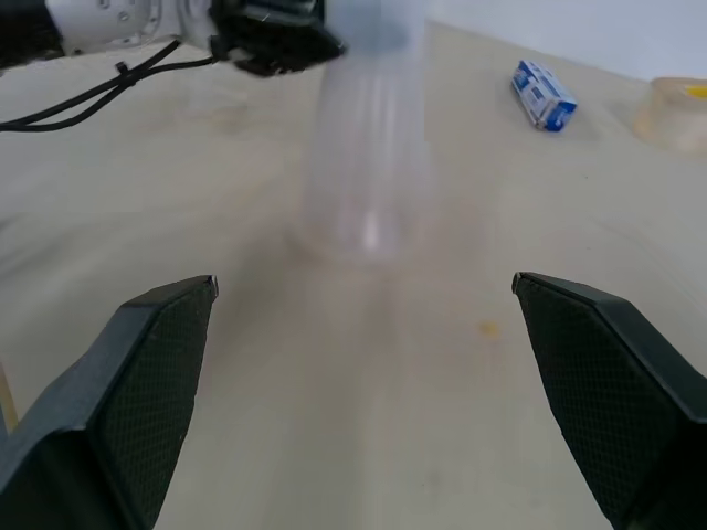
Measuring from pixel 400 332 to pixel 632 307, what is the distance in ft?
0.592

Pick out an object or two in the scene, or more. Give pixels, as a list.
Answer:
- bottle (369, 166)

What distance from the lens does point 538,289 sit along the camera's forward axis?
0.092 metres

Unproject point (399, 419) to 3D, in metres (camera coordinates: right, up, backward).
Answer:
(0.025, -0.074, -0.209)

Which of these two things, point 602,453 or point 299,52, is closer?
point 602,453

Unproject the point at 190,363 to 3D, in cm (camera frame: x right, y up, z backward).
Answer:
(-3.0, -1.9, -8.4)

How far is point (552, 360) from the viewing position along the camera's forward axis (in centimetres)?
8.5

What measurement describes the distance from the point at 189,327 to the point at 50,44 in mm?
256

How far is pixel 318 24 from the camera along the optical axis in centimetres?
23.4

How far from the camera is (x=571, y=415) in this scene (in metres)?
0.078

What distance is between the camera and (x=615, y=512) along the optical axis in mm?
67

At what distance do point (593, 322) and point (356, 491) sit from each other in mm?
146

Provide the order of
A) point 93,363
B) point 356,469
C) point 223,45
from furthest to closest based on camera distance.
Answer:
point 223,45 → point 356,469 → point 93,363

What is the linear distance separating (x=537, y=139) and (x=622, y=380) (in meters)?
0.445

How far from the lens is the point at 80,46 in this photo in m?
0.257

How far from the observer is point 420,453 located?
19.6 cm

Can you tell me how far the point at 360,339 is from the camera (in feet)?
0.800

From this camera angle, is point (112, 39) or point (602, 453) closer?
point (602, 453)
